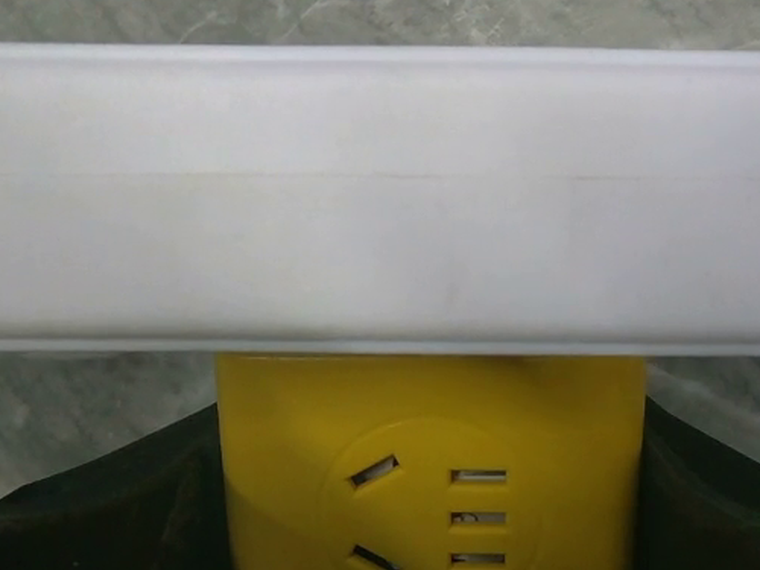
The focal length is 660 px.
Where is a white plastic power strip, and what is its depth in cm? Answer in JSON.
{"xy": [435, 201], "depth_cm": 6.5}
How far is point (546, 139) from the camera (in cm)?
6.4
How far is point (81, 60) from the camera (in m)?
0.064
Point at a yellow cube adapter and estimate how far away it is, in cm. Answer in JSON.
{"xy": [430, 471], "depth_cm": 8.7}
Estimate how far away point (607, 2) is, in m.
0.163
